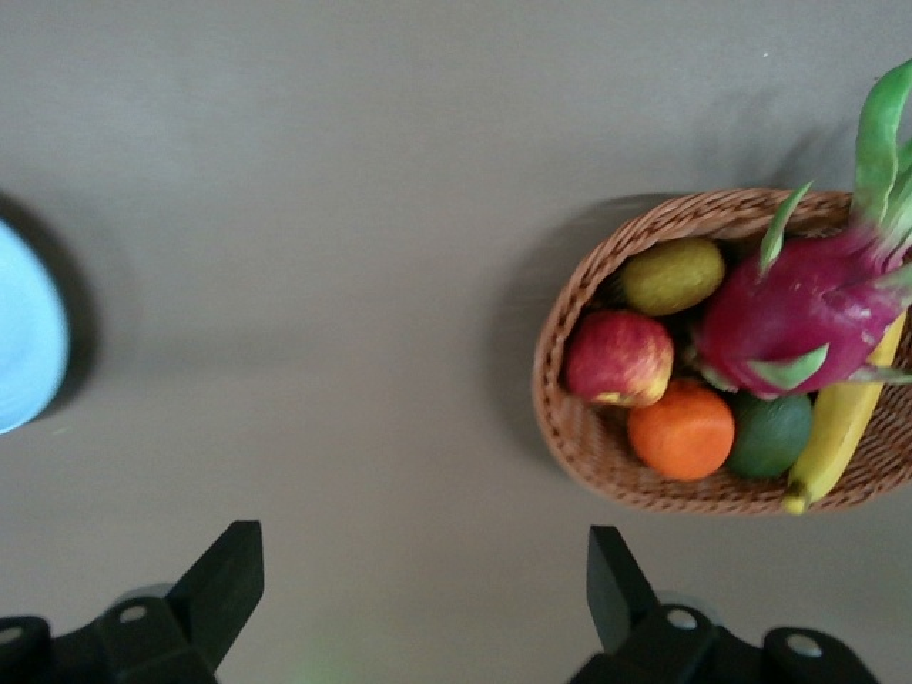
- Viewed upside down, would the yellow-green fruit @ 676,274 look lower in the photo than the orange fruit @ 681,435?
- Yes.
- Of the two sideways gaps around the red apple, is the gap to the left border the larger one?
- Yes.
